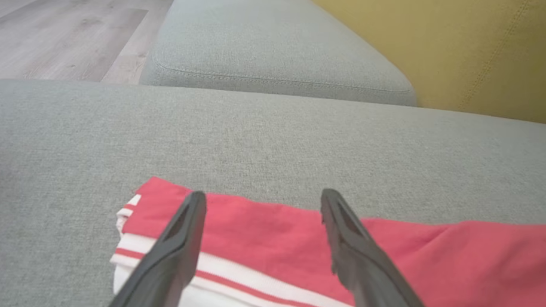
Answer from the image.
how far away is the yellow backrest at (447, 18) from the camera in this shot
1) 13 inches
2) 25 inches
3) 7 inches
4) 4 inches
2) 25 inches
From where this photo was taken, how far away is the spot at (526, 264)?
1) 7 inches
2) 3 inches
1) 7 inches
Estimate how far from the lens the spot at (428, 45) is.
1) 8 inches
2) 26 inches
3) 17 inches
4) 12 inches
2) 26 inches
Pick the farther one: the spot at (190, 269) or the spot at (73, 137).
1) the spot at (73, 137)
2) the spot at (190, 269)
1) the spot at (73, 137)
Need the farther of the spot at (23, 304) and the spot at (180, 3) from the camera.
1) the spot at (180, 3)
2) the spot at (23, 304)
1) the spot at (180, 3)
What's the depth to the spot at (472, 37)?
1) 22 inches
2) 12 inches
1) 22 inches
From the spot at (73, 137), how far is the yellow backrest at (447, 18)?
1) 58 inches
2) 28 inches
2) 28 inches
